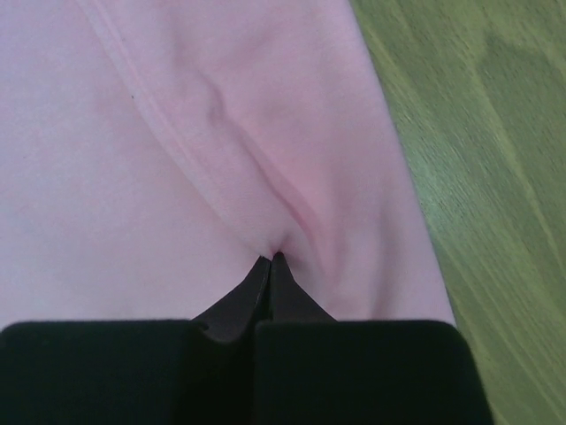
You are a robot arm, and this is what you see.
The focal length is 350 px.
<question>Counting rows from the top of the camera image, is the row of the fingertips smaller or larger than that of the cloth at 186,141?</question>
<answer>Larger.</answer>
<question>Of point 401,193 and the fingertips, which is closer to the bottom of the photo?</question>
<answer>The fingertips.</answer>
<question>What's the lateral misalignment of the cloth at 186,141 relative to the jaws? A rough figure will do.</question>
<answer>Left: 35 mm.</answer>
